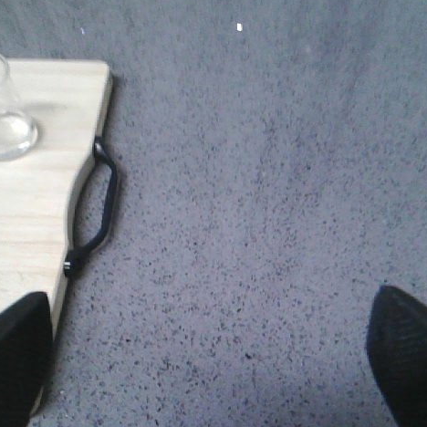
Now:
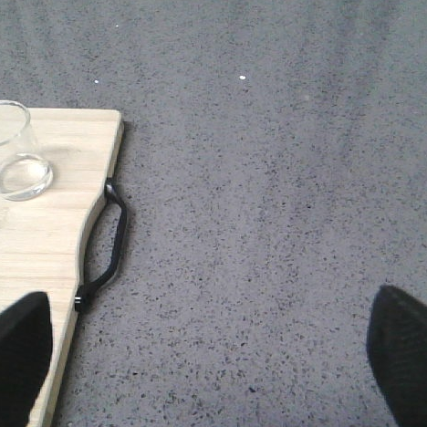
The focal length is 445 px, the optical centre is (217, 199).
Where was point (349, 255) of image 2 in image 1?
[350, 219]
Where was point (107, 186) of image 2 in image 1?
[96, 146]
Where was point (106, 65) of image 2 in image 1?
[92, 13]
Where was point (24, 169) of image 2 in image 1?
[6, 126]
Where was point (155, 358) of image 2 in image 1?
[149, 324]
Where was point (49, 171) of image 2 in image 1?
[34, 130]
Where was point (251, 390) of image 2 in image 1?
[247, 356]
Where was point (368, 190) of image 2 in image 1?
[370, 150]
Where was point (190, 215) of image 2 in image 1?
[184, 177]
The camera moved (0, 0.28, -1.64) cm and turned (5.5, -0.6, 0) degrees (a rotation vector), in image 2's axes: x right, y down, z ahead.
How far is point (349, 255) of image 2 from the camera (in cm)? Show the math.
Match in image 1: (350, 219)
Lens distortion: small
Corrected for the turn = (350, 219) rotated by (-5.5, 0.6, 0) degrees = (356, 262)
Shift in x = 356 - 349 = 7 px, too small to triangulate
Estimated depth: about 33.3 cm
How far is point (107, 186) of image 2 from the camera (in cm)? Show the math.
Match in image 1: (96, 146)
Lens distortion: small
Corrected for the turn = (96, 146) rotated by (-5.5, 0.6, 0) degrees = (102, 189)
Shift in x = 102 - 107 = -5 px, too small to triangulate
Estimated depth: about 35.7 cm
